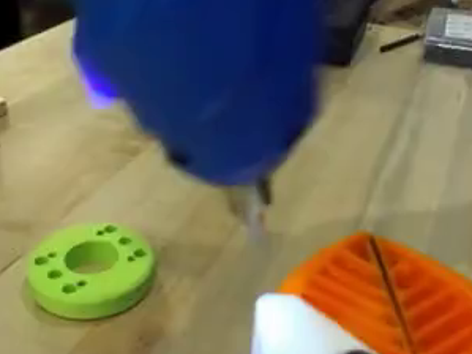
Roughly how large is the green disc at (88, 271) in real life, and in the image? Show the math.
Actual span ≈ 8.5 cm
Edges: (29, 271), (153, 271)
Span in the image = 153 - 29 = 124 px
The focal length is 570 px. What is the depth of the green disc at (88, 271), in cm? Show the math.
Depth = focal length · actual span / span in the image = 570 · 8.5 / 124 = 39.1 cm
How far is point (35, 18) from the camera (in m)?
2.335
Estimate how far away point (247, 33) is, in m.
0.096
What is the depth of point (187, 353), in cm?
36.6
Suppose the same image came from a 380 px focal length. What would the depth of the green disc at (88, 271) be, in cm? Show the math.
Depth = focal length · actual span / span in the image = 380 · 8.5 / 124 = 26.0 cm
